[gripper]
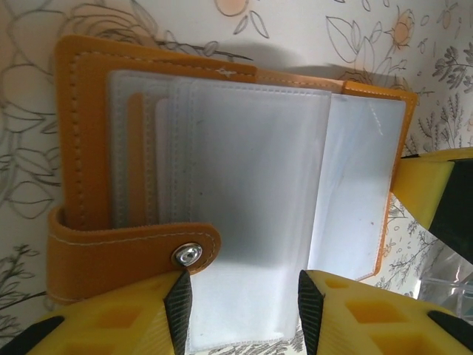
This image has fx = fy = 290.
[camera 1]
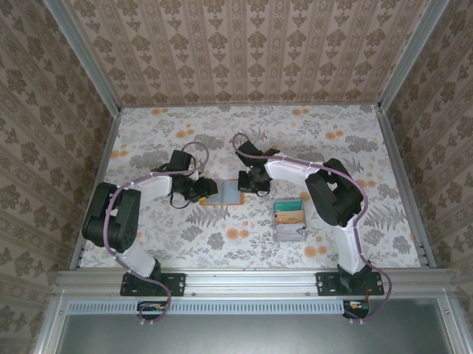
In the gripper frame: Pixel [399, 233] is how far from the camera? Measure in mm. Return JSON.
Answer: {"result_mm": 201}
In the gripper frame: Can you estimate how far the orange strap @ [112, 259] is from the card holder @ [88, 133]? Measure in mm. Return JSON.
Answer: {"result_mm": 33}
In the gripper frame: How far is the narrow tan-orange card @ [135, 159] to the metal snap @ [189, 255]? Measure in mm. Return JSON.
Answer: {"result_mm": 32}
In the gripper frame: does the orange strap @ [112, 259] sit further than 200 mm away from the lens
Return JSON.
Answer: {"result": false}
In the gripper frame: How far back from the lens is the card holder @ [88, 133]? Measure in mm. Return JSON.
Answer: {"result_mm": 71}
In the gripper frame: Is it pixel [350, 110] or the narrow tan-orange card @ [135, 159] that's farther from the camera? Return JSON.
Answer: {"result": "pixel [350, 110]"}
